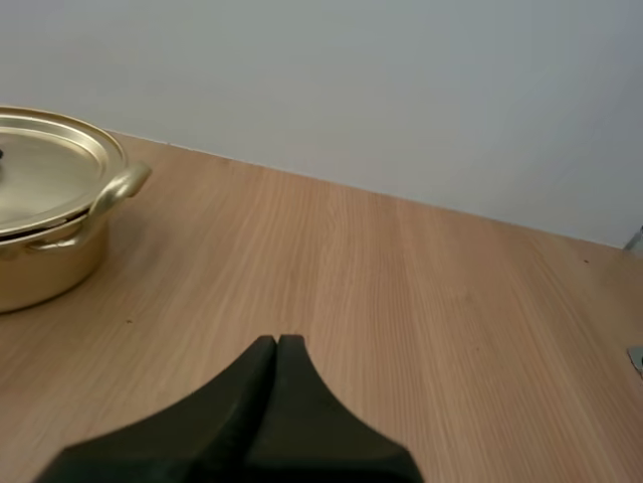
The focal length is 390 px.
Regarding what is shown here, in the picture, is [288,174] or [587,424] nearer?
[587,424]

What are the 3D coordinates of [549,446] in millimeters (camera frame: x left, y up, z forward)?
(-147, -131, 252)

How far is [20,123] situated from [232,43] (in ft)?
0.682

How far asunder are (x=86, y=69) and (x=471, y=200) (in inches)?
18.57

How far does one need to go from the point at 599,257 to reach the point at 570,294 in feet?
0.420

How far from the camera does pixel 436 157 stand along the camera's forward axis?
45.8 cm

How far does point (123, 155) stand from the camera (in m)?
0.277

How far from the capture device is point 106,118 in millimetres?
457

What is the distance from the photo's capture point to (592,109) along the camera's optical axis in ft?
1.362

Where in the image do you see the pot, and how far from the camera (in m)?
(40, 266), 0.227 m

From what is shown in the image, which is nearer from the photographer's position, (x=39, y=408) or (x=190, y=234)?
(x=39, y=408)

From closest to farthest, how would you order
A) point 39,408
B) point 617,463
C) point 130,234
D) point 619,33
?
point 39,408 < point 617,463 < point 130,234 < point 619,33

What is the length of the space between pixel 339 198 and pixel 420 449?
286mm

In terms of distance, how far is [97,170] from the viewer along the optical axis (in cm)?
27.0

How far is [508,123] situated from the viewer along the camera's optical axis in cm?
43.0

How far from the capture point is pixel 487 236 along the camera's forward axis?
1.506 ft

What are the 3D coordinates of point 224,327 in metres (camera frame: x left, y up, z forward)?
(0.069, -0.057, 0.271)

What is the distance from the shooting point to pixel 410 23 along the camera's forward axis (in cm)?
37.9
